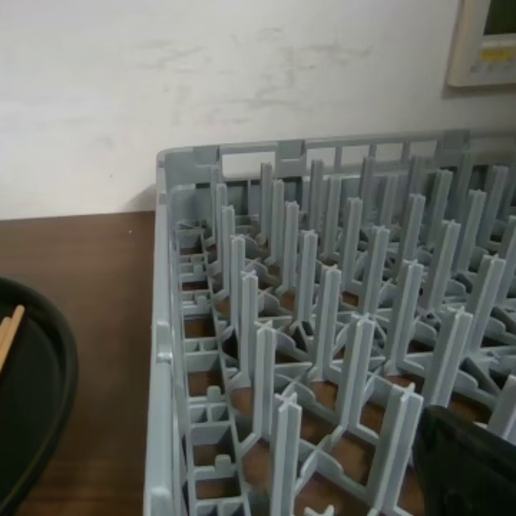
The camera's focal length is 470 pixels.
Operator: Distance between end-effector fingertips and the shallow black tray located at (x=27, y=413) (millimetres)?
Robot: 262 mm
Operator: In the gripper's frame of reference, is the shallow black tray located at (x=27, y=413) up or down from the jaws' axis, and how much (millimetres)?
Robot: down by 160 mm
